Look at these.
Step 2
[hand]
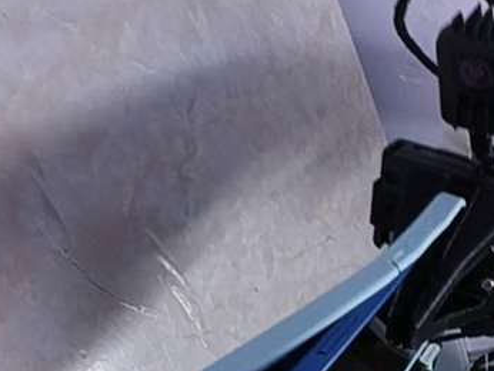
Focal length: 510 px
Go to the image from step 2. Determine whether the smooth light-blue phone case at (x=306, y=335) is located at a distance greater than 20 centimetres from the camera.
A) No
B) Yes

A

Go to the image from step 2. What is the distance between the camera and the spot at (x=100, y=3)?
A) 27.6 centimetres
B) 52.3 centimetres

A

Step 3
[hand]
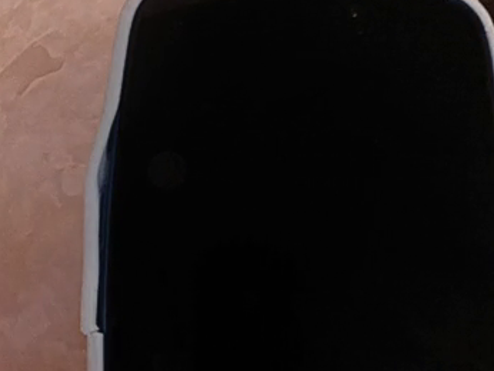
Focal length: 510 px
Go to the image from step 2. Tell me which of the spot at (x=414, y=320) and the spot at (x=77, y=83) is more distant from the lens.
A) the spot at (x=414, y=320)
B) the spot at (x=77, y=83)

B

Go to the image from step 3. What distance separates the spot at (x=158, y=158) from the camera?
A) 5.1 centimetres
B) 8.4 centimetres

B

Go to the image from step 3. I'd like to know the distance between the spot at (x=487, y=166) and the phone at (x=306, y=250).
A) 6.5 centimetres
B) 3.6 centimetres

B

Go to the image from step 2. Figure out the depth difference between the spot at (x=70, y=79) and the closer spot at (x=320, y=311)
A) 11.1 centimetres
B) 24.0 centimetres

A

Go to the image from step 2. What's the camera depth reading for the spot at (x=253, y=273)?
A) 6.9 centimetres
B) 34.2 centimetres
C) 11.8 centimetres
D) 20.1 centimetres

B

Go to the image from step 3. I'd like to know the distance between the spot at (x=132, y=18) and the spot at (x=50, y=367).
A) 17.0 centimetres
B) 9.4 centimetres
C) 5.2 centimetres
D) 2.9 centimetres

A

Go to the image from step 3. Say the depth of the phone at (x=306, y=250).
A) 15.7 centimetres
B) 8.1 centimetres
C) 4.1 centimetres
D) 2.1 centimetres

B

